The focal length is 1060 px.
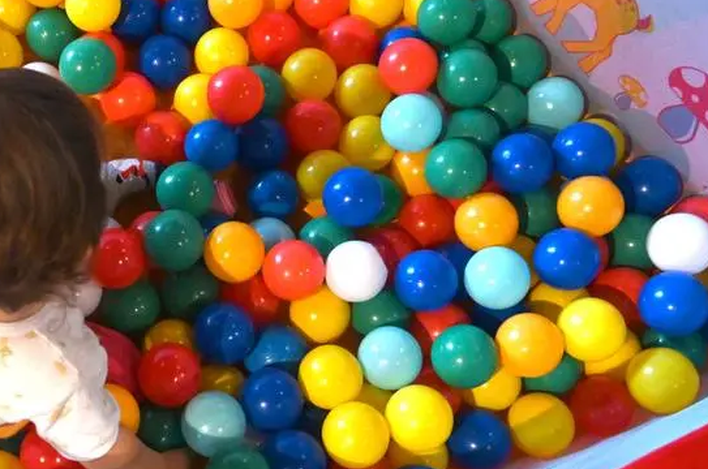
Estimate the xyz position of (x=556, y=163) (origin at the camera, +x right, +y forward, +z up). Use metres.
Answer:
(0.24, 1.28, 0.09)

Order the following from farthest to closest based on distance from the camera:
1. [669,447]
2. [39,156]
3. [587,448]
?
[587,448] > [669,447] > [39,156]

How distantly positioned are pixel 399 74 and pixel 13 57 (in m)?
0.49

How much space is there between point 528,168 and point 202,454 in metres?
0.49

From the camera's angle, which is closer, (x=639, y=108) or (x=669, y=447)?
(x=669, y=447)

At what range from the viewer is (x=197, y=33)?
1.35 metres

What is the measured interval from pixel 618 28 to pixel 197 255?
21.6 inches

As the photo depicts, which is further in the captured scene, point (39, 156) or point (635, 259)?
point (635, 259)

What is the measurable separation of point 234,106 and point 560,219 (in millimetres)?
405

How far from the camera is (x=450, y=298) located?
3.92 ft

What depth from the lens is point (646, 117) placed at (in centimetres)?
129

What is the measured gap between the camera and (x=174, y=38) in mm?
1353

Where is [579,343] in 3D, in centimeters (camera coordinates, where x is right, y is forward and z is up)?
(24, 116, -12)

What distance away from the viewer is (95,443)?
91cm

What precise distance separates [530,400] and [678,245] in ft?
0.78

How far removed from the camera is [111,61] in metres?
1.28

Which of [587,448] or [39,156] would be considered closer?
[39,156]

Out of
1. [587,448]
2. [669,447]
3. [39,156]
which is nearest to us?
[39,156]

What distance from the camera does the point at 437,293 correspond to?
117 centimetres

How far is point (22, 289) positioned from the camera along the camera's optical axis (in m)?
0.73

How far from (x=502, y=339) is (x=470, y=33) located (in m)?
0.42

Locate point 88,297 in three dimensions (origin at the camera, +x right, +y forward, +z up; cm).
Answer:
(-28, 109, -7)

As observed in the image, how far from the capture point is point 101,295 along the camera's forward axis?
1.14m
